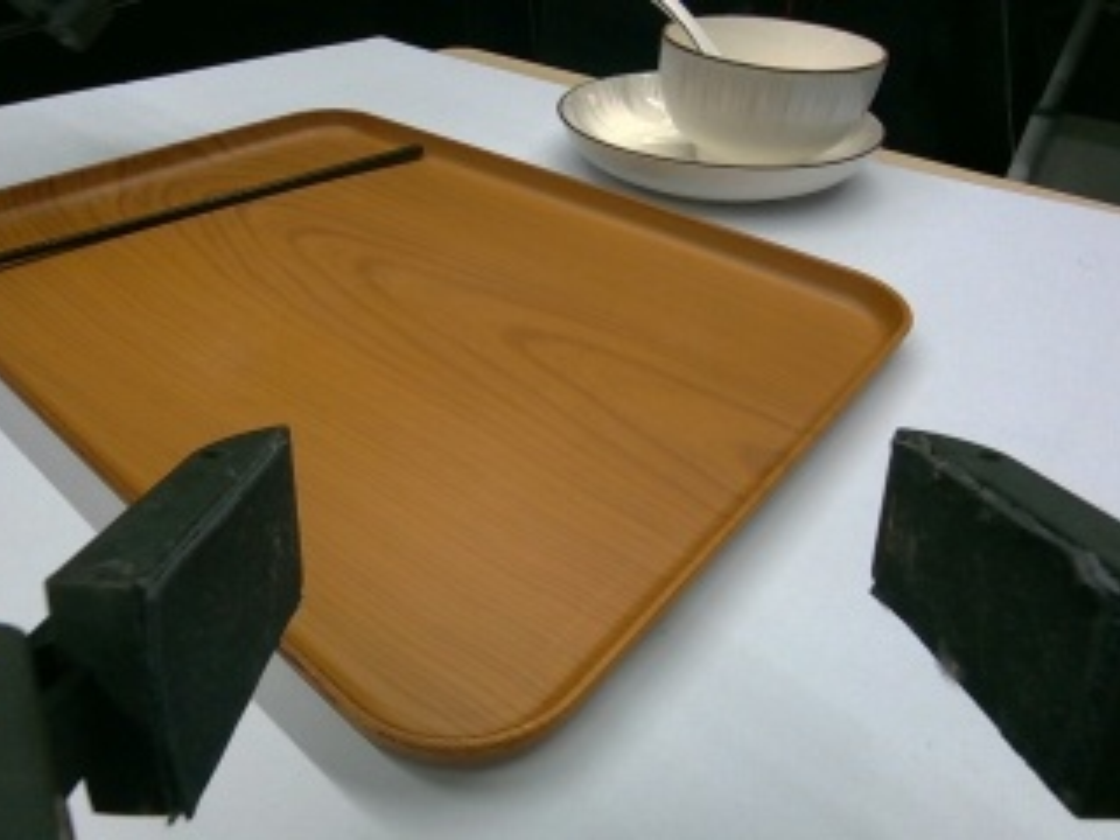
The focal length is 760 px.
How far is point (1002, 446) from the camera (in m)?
0.250
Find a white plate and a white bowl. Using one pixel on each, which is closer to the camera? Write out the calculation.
White plate: pixel (631, 110), depth ≈ 46.3 cm
White bowl: pixel (764, 99), depth ≈ 36.8 cm
Depths: 36.8 < 46.3
Answer: white bowl
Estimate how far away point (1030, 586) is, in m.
0.074
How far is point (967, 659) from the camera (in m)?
0.084
